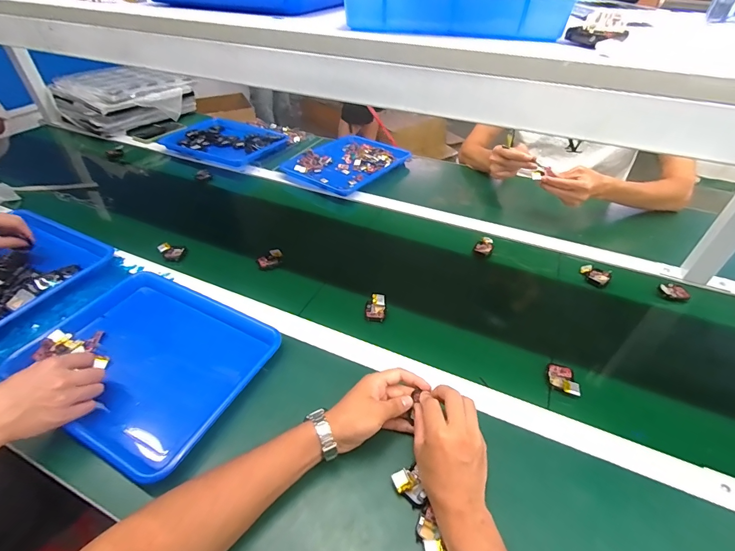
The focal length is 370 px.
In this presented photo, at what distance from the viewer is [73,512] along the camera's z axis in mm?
620

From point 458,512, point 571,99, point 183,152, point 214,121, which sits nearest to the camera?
point 571,99

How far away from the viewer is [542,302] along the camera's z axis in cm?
117.4

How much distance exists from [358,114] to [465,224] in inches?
58.03

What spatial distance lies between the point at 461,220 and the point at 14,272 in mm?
902

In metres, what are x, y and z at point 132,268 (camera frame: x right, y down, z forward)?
(-0.446, -0.013, 0.699)

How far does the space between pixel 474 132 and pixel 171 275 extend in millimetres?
878

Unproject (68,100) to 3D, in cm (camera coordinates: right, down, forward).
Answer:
(-96.4, -56.4, 118.6)

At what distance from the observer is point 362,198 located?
902mm

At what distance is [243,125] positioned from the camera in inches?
49.20

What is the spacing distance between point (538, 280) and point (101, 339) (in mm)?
1131

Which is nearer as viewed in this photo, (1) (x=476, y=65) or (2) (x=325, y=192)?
(1) (x=476, y=65)

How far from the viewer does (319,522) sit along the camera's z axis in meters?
0.403

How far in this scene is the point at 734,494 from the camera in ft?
1.386

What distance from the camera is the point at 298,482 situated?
42.6 cm

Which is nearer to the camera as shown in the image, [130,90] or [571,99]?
[571,99]

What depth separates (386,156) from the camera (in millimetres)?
1045

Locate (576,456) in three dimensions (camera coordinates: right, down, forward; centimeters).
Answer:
(26.3, 22.7, 46.2)

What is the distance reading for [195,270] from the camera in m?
0.725

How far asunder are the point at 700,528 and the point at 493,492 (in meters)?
0.211

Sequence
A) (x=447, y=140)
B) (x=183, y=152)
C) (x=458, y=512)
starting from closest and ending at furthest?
(x=458, y=512) → (x=183, y=152) → (x=447, y=140)

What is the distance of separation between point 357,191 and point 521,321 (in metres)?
0.713
